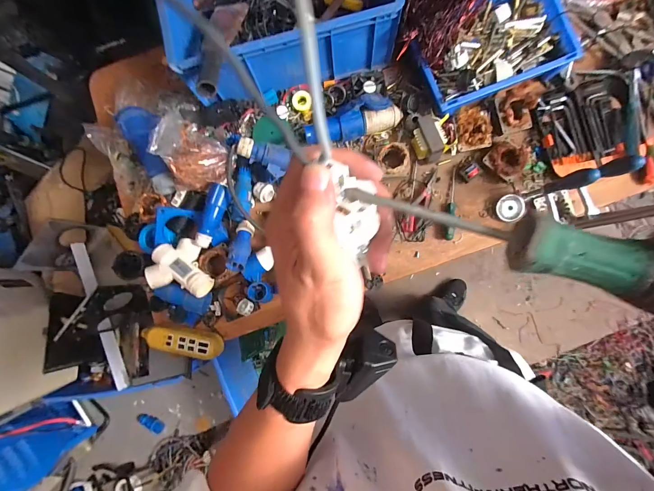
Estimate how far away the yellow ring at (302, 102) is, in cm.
74.6
